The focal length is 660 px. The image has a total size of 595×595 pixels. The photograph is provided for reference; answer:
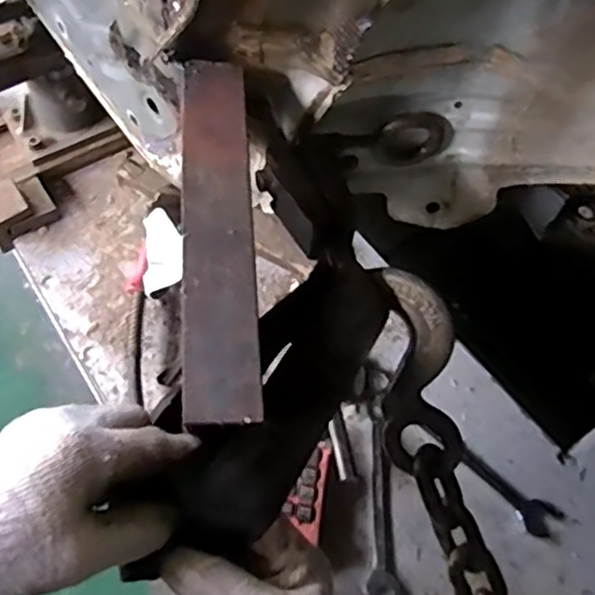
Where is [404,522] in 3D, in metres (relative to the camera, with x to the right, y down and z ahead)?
(0.131, 0.285, 0.900)

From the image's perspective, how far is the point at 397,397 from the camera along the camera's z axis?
0.510 meters

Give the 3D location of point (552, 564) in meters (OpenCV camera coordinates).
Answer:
(0.307, 0.325, 0.893)

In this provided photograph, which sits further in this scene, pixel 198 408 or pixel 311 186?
pixel 311 186

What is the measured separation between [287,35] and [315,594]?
1.206 feet

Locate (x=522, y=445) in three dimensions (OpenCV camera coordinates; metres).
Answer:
(0.305, 0.201, 0.987)

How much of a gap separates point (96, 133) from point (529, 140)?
779 millimetres

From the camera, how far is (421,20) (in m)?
0.532

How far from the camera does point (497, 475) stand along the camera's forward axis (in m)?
0.948

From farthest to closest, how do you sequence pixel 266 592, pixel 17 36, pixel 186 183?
pixel 17 36 > pixel 186 183 > pixel 266 592

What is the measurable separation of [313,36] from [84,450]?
0.326 meters

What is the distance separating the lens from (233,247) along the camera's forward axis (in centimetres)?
42.8

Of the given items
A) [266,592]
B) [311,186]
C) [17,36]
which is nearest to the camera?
[266,592]

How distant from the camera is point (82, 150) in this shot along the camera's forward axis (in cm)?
113.6

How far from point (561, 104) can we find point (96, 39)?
464 millimetres

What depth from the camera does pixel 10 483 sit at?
32.1 centimetres

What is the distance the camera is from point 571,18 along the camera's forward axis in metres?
0.521

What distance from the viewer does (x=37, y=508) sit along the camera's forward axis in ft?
1.046

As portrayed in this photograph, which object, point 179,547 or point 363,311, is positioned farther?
point 363,311

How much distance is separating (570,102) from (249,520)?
440 millimetres

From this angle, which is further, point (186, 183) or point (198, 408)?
point (186, 183)

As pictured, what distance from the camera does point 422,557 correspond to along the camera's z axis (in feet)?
2.887

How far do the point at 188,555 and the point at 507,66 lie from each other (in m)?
0.465
